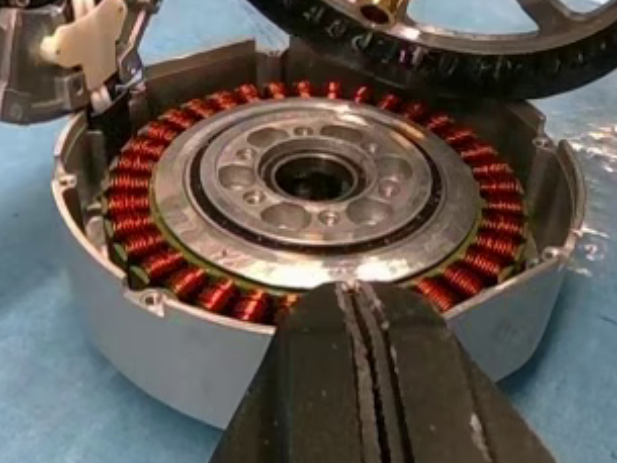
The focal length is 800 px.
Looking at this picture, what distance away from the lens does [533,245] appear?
15.2cm

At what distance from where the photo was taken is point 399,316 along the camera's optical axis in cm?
8.6

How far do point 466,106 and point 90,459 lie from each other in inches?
3.98

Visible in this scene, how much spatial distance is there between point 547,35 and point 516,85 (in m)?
0.011

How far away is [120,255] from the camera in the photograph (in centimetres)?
13.1

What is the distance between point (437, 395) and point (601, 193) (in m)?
0.140

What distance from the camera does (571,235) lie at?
0.435 ft

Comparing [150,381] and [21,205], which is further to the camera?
[21,205]

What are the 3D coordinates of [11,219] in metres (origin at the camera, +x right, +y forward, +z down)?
(-0.065, 0.172, -0.002)

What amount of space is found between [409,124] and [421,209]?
0.090 feet

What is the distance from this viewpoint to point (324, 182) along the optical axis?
15.5cm

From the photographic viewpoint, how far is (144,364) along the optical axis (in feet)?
0.403

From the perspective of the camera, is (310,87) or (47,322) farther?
(310,87)

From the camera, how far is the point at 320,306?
87mm

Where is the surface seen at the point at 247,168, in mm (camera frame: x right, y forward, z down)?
(-11, 148, -11)

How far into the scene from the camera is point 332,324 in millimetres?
82

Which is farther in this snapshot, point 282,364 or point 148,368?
point 148,368
